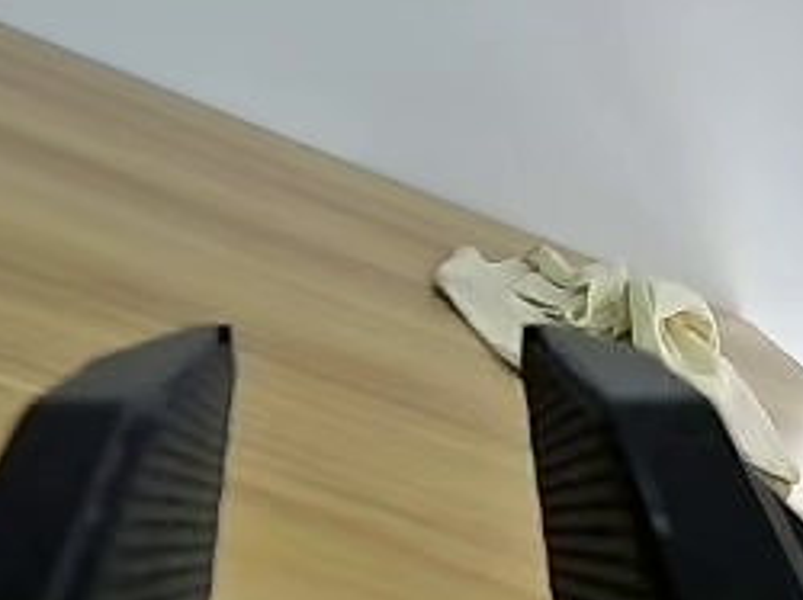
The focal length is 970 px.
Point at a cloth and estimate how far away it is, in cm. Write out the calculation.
Location: (509, 296)
Endpoints: (446, 256), (756, 398)
Size in pixels = √((756 − 446)² + (398 − 256)²) = 341 px
Physical size ≈ 22.2 cm
Depth = focal length × physical size ÷ size in pixels = 970 × 22.2 ÷ 341 = 63.1 cm
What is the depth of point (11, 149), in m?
0.50
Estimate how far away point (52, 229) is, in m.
0.44
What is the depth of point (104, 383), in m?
0.08
